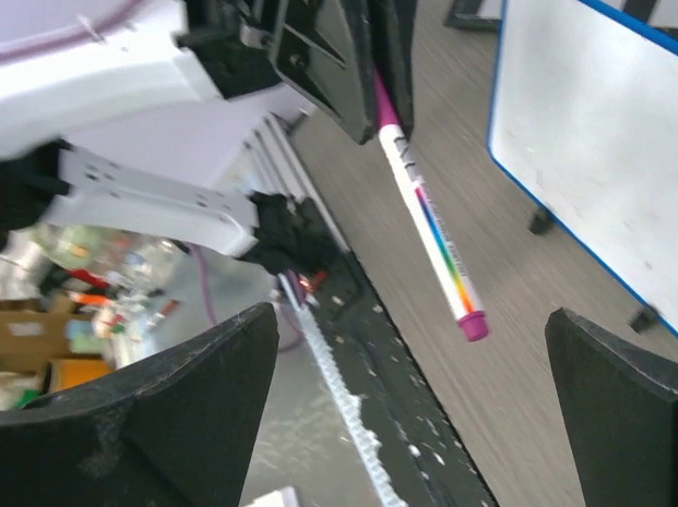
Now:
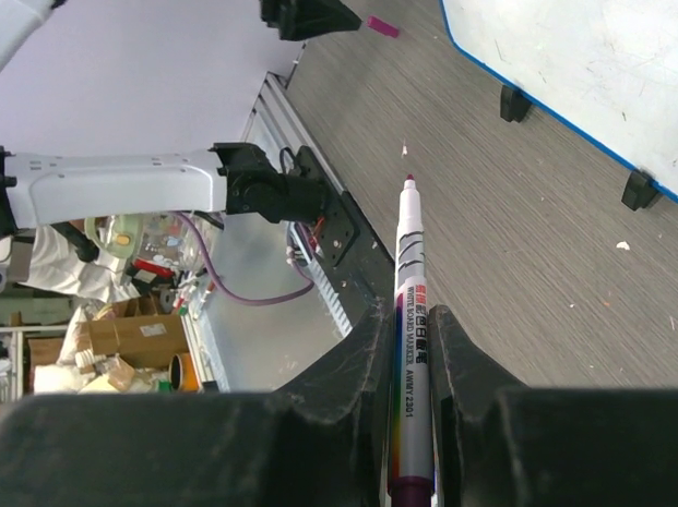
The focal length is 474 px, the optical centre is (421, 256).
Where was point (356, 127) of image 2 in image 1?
[369, 193]
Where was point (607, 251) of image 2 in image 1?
hidden
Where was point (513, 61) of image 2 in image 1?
[551, 190]
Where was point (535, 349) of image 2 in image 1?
[534, 430]
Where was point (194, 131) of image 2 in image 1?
[185, 153]
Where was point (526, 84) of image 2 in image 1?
[558, 211]
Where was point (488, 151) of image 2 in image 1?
[507, 250]
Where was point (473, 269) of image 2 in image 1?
[480, 351]
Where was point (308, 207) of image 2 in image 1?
[310, 259]
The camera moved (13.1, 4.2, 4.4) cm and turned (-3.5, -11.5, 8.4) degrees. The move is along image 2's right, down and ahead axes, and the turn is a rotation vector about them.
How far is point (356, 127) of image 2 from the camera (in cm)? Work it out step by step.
In image 1: (369, 193)
Lens distortion: small
Without the rotation = (369, 193) rotated by (3.5, 11.5, -8.4) degrees = (453, 165)
Shift in x = 453 - 356 = 97 px
Pixels from centre = 453 - 421 = 32 px
Depth = (focal length * move right - pixels from centre * move ahead) / shift = (474 * 13.1 - 32 * 4.4) / 97 = (6209.4 - 140.8) / 97 = 6068.6 / 97 = 62.6 cm
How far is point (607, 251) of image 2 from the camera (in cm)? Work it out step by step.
In image 1: hidden, so can't triangulate
Estimated depth ~ 36.4 cm
